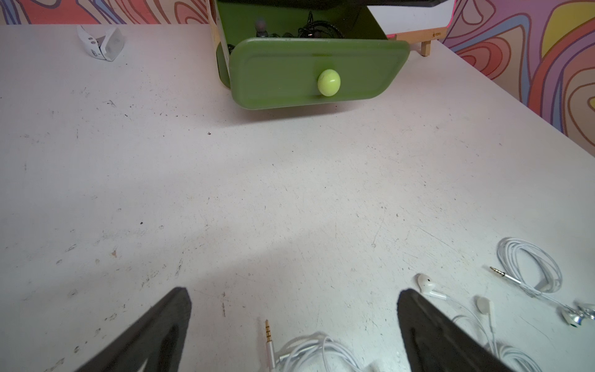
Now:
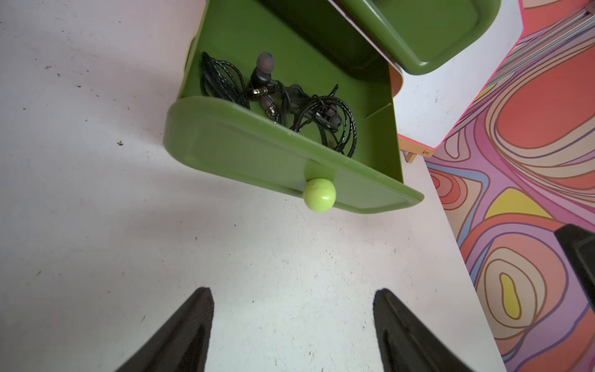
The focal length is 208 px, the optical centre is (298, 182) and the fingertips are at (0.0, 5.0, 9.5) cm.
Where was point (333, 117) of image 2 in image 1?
[320, 35]
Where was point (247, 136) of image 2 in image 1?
[271, 57]
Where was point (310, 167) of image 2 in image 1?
[316, 64]
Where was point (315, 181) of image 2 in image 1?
[321, 74]
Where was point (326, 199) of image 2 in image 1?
[332, 81]
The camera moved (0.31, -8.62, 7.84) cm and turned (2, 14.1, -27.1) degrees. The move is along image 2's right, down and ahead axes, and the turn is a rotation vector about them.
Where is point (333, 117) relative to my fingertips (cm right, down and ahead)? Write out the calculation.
Match in image 1: (320, 35)
Lens distortion: small, but non-square pixels can throw off triangulation
Depth ≈ 20.0 cm
Right of the camera ≈ 3.4 cm
Down from the camera ≈ -5.9 cm
Offset = (right, down, depth) − fingertips = (3.4, -5.9, 20.0) − (0.0, 5.0, 9.5) = (3.4, -10.9, 10.5) cm
Between the fingers? no
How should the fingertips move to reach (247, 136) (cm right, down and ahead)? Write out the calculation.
Match in image 1: (271, 57)
Lens distortion: small, but non-square pixels can throw off triangulation
Depth ≈ 9.9 cm
Right of the camera = (x − centre x) × depth ÷ focal length = (247 − 298) × 9.9 ÷ 208 = -2.4 cm
Down from the camera = (y − centre y) × depth ÷ focal length = (136 − 182) × 9.9 ÷ 208 = -2.2 cm
Offset = (right, down, depth) − fingertips = (-2.4, -2.2, 9.9) − (0.0, 5.0, 9.5) = (-2.4, -7.2, 0.4) cm
Between the fingers? no
